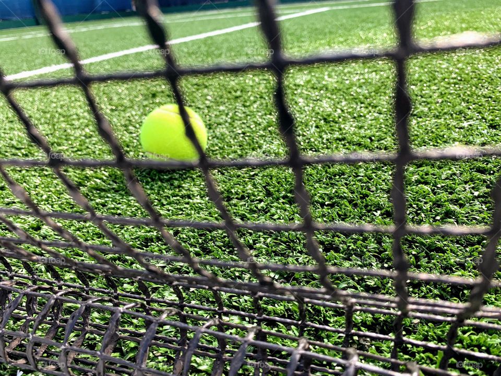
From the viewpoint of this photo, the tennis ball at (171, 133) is 607 mm away.
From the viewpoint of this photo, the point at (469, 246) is 478 mm away.
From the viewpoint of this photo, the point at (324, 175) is 580 mm away.
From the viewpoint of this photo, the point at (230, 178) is 592 mm away.
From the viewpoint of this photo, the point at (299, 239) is 502 mm away.
